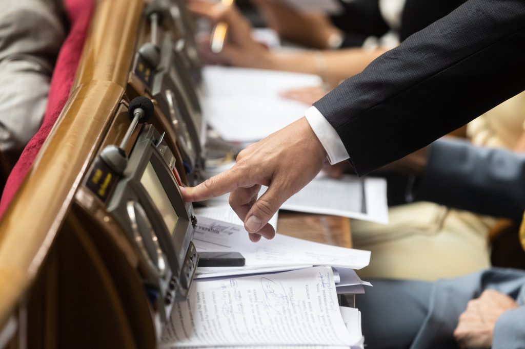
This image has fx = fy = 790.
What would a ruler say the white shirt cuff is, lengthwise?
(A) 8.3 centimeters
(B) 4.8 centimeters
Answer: A
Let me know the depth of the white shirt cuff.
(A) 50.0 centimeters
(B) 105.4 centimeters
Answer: B
